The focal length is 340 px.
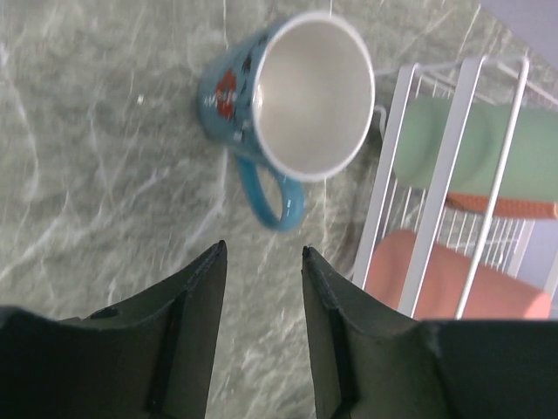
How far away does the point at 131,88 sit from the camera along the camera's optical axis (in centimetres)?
21.6

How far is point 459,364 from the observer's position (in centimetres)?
3.1

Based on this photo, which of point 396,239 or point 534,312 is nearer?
point 534,312

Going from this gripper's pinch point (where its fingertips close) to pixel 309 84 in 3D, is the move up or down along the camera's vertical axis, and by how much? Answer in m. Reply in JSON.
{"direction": "up", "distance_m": 0.096}

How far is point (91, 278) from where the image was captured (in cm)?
23.1

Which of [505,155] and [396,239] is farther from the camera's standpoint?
[396,239]

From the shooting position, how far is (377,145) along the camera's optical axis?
36.4 centimetres

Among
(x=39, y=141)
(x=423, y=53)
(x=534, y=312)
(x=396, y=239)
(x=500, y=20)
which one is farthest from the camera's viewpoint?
(x=500, y=20)

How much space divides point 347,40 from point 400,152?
149 mm

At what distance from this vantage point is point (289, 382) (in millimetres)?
379

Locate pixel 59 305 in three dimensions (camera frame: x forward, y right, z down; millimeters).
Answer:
(224, -145, 62)

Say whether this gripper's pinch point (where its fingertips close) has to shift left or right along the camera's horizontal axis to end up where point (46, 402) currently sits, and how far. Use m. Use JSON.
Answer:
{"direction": "left", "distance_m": 0.022}

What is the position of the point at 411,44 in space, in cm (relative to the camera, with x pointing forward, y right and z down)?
(35.5, 14.0, -17.6)

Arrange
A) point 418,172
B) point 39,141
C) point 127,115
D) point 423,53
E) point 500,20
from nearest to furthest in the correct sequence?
point 39,141, point 127,115, point 418,172, point 423,53, point 500,20

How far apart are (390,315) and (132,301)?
0.062m

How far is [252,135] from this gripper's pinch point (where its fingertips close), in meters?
0.056

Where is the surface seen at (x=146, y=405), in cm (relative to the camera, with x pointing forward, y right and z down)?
(6.9, -2.7, 4.0)

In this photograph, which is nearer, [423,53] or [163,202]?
[163,202]

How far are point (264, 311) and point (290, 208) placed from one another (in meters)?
0.163

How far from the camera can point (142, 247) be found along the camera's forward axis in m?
0.246

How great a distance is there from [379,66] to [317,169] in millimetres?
208

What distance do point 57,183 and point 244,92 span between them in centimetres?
13.4

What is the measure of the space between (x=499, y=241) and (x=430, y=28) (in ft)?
1.345

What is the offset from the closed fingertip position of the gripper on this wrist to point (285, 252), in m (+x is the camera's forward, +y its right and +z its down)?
(0.177, 0.013, 0.021)

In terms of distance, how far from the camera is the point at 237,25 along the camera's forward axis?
24.5 cm

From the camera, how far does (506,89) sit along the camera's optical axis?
49.6cm

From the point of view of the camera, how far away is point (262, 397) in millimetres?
361
